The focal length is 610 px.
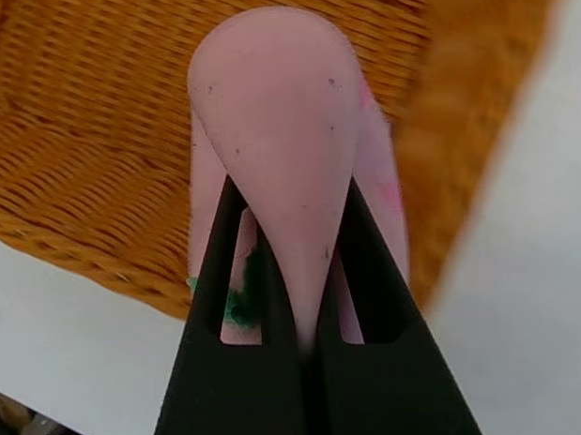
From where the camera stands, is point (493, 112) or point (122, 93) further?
point (122, 93)

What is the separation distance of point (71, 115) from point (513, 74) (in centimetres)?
22.4

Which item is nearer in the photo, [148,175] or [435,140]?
[435,140]

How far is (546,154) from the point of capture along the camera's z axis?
0.306 meters

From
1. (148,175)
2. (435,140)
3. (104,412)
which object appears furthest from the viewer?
(104,412)

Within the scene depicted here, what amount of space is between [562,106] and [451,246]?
0.122 meters

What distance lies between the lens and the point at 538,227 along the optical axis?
12.19 inches

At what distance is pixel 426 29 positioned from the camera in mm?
298

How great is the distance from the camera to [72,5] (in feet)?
1.043

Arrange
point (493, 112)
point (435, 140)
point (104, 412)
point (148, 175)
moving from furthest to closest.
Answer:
point (104, 412) → point (148, 175) → point (435, 140) → point (493, 112)

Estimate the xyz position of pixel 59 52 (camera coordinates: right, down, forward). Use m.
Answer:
(-0.129, -0.092, 0.320)

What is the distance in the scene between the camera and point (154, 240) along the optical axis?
26.3cm

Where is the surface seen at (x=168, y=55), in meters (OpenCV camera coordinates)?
(-0.066, -0.087, 0.315)

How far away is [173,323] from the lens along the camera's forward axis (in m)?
0.341

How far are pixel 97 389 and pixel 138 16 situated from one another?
0.215 meters

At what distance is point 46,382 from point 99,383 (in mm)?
35

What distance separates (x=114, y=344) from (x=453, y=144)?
0.729 ft

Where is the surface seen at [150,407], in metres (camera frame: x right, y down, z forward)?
(-0.081, 0.108, 0.347)

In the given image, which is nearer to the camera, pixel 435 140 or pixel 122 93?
pixel 435 140

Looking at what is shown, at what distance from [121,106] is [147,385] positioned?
0.522ft

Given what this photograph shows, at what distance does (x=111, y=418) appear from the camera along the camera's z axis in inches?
13.80

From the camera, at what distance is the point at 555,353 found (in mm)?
314

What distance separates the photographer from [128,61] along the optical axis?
0.317 meters
